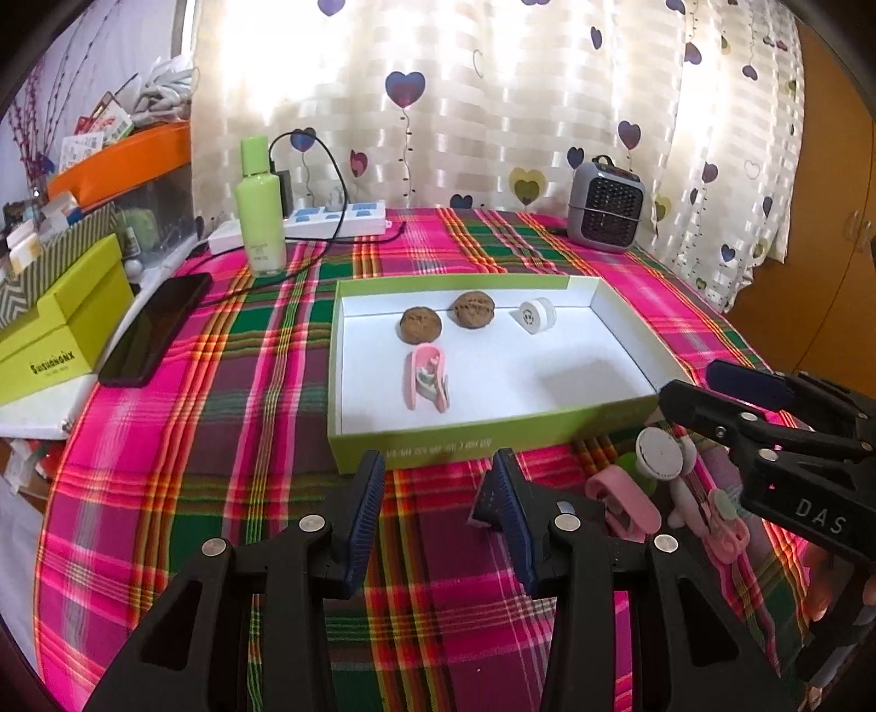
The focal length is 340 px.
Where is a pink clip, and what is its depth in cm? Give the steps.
Location: (427, 379)
Opposite edges: (408, 378), (447, 378)
Apparent span = 447 − 408 = 39 px
Physical span ≈ 2.4 cm
Distance from the camera = focal length × physical span ÷ apparent span = 340 × 2.4 ÷ 39 = 20.9 cm
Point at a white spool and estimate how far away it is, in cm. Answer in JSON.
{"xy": [536, 315], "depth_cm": 25.3}
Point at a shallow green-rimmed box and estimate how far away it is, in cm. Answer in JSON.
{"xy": [588, 377], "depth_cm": 23.7}
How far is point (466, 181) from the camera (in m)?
0.512
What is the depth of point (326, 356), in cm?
23.4
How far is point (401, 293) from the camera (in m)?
0.263
